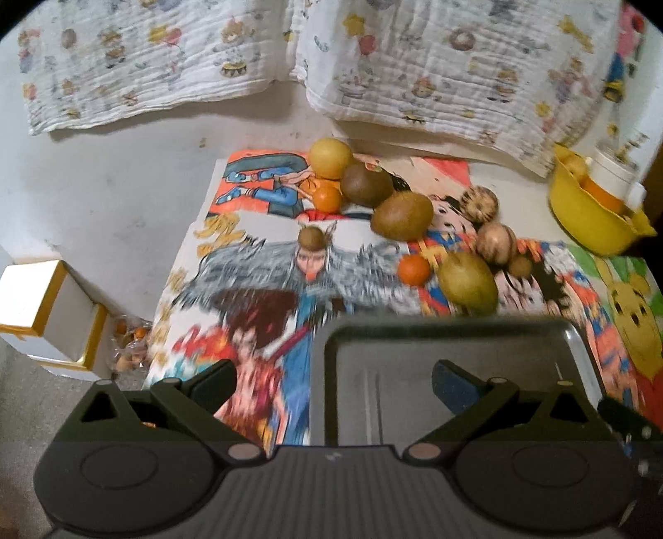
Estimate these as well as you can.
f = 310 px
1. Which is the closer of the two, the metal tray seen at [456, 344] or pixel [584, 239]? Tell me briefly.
the metal tray seen at [456, 344]
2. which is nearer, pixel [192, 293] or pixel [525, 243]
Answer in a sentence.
Pixel [192, 293] sits closer.
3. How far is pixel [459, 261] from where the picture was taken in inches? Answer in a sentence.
The camera is 10.6 inches from pixel [459, 261].
